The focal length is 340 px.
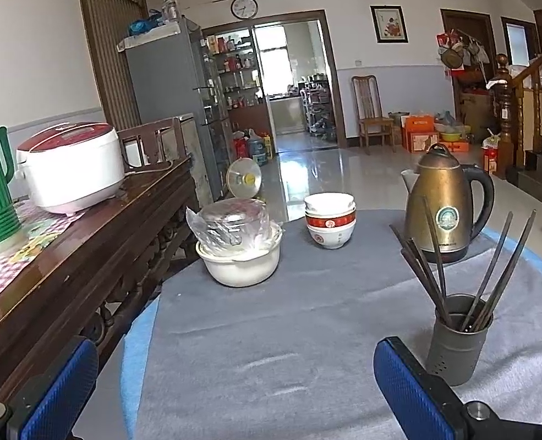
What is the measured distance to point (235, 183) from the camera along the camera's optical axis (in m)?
2.79

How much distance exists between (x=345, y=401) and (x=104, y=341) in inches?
16.45

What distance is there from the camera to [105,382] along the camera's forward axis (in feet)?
1.69

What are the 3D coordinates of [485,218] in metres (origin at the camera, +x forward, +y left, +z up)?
(0.654, -0.486, 0.012)

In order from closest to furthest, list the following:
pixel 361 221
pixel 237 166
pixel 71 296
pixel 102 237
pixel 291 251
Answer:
pixel 71 296 → pixel 102 237 → pixel 291 251 → pixel 361 221 → pixel 237 166

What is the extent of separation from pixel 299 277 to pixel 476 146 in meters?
4.43

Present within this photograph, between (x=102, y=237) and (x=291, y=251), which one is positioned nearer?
(x=102, y=237)

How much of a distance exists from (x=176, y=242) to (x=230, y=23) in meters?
4.28

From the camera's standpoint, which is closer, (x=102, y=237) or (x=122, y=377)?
(x=122, y=377)

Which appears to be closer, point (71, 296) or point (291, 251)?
point (71, 296)

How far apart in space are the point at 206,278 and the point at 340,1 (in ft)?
15.45

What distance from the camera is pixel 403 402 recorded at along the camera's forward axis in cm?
8.7

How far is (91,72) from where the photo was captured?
2184 mm

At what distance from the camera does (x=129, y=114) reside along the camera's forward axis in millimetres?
2781

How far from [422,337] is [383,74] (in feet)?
15.43

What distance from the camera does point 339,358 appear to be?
1.514 ft

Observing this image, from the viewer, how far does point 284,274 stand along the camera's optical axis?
0.70 meters

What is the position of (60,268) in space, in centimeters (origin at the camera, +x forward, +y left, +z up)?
(42.5, 30.9, -6.8)

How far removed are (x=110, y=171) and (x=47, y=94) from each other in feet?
5.19

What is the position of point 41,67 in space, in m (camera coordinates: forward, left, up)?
(1.593, 1.385, 0.995)

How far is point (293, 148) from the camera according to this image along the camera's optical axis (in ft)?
16.14

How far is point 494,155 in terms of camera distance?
2.87 m

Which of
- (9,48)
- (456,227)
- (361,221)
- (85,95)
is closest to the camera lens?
(456,227)
